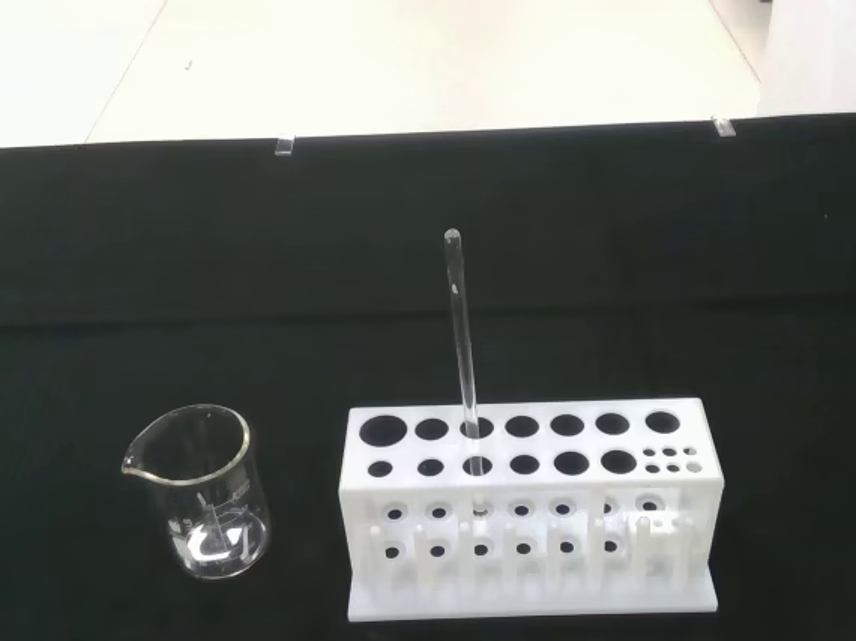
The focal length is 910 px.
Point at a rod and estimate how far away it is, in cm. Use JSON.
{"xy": [463, 337], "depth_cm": 50.8}
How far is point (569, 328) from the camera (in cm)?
78.9
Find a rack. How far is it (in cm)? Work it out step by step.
Position in the image: (526, 578)
Endpoints: (343, 514), (720, 504)
Span in the image = sqrt((720 - 343)^2 + (514 - 504)^2) = 377 px
True span: about 22.5 cm
Depth = focal length * true span / span in the image = 910 * 22.5 / 377 = 54.3 cm
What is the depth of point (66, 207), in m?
0.952
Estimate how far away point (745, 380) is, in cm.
73.4
